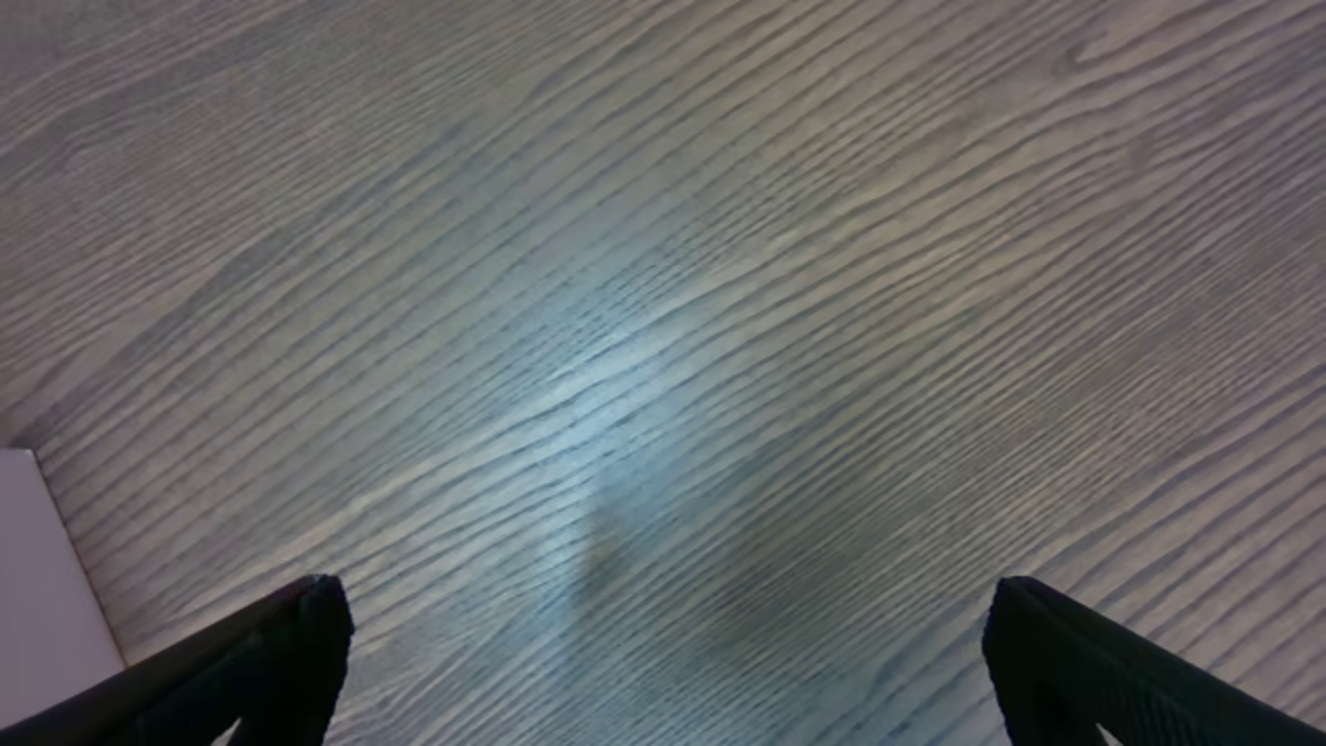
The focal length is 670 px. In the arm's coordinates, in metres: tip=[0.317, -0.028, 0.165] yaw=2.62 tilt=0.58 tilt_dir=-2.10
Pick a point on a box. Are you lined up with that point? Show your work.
Box: pixel (42, 591)
Where the gripper would land: (656, 522)
Error right in the image ~ -0.227 m
Error up in the image ~ -0.025 m
Image right, in the arm's axes = (cos(yaw), sin(yaw)) = (cos(2.62), sin(2.62)) = (-0.867, 0.498)
Image up, in the arm's axes = (-sin(yaw), cos(yaw)) = (-0.498, -0.867)
Move = error right * image right + error up * image up = -0.227 * (-0.867, 0.498) + (-0.025) * (-0.498, -0.867) = (0.209, -0.091) m
New position = tip + move = (0.317, -0.028) + (0.209, -0.091) = (0.526, -0.119) m
Distance to move = sqrt(0.209**2 + (-0.091)**2) = 0.228 m
Lined up (within 0.02 m)? 0.228 >= 0.02, so no
